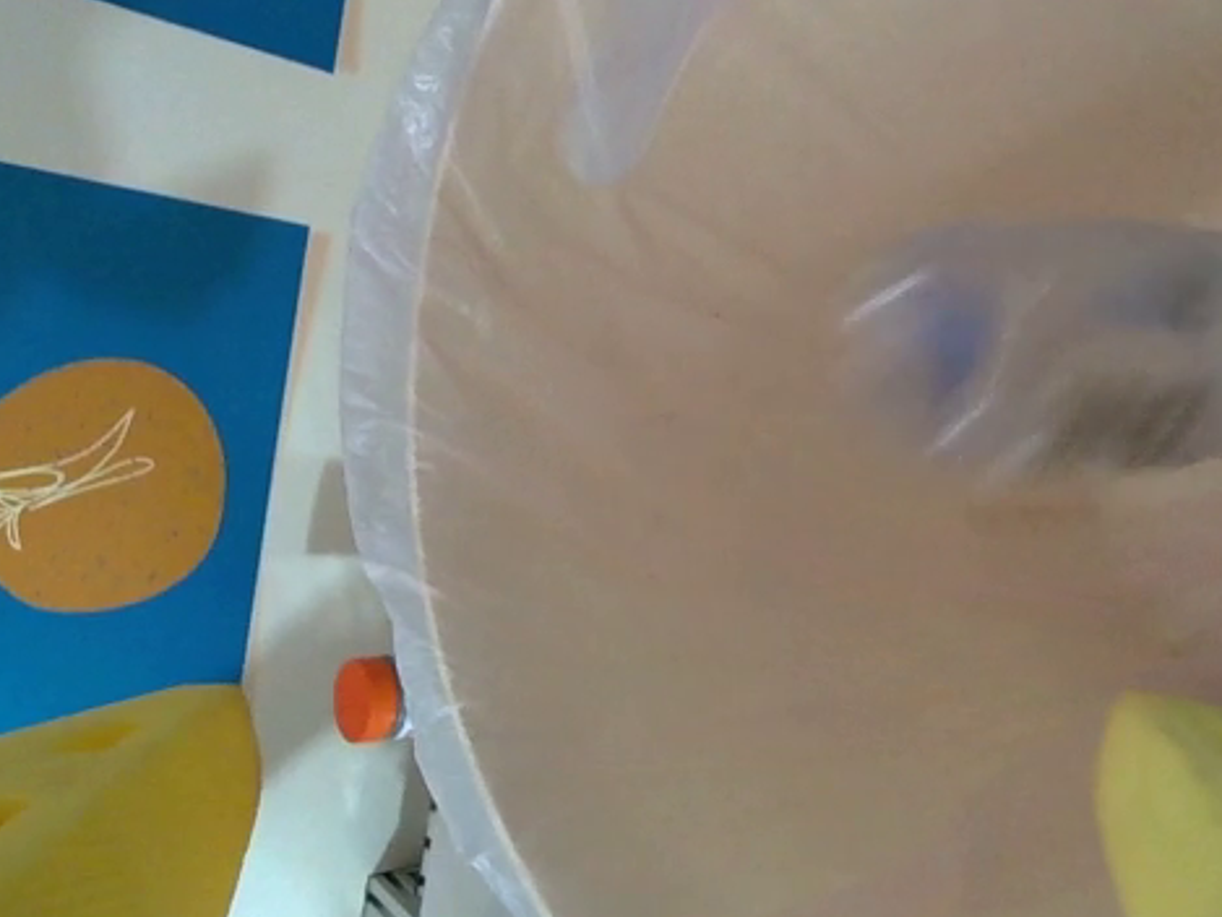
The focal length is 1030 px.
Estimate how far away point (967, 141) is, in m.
0.311
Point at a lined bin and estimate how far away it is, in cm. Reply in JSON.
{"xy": [394, 532], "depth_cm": 23.2}
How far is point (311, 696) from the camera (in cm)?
75.2
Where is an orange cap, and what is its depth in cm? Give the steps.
Position in the image: (368, 699)
Endpoints: (368, 657), (368, 743)
Size in the image = 743 - 657 = 86 px
Real size: about 5.1 cm
Depth = focal length * real size / size in the image = 1030 * 5.1 / 86 = 61.1 cm
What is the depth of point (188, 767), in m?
0.083
